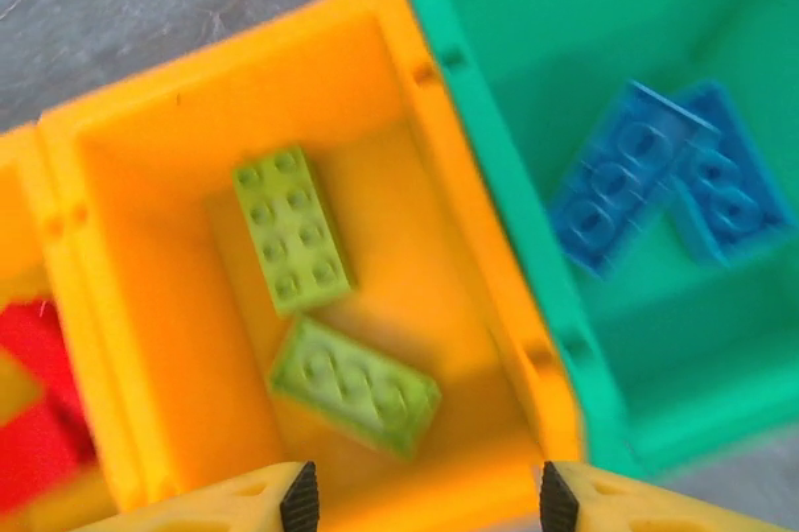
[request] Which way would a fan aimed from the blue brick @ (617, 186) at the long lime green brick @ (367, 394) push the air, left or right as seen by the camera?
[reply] Left.
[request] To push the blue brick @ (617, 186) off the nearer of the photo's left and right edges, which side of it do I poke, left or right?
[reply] Left.
